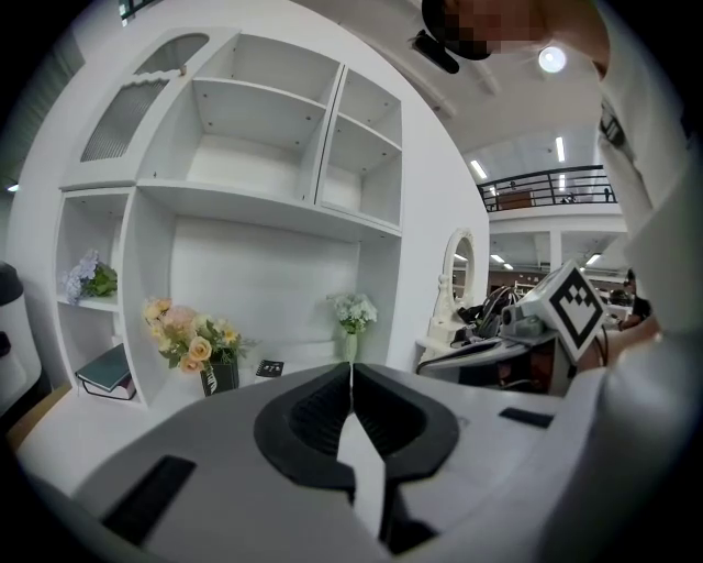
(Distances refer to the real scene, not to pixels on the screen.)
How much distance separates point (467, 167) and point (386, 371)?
2134 millimetres

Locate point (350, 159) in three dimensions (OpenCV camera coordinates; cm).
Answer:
(0.1, -48.3, 57.3)

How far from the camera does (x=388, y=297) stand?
21.36 inches

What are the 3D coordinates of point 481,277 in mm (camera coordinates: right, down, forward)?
(1453, -43, 1564)

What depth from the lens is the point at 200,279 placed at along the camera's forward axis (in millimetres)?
437

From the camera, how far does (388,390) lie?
0.231 feet

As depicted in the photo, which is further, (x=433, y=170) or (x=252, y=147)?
(x=433, y=170)

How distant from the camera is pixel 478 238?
4.785 ft

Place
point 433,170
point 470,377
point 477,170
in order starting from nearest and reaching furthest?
1. point 470,377
2. point 433,170
3. point 477,170

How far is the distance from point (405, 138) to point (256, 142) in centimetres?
55.7

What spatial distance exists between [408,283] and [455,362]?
803 mm

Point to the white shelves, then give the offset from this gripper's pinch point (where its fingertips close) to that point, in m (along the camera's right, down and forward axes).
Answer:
(265, 165), offset (-0.316, -0.473, 0.378)

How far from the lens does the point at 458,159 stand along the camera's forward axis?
1.218 m

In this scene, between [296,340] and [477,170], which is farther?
[477,170]

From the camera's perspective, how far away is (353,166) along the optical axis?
2.023 ft

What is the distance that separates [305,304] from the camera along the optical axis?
628 millimetres

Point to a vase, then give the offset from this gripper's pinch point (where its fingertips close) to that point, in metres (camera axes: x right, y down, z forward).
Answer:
(350, 348), offset (-0.007, 0.206, 0.508)

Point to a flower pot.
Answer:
[194, 346]

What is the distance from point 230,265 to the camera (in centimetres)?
48.4

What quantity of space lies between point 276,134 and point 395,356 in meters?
1.193
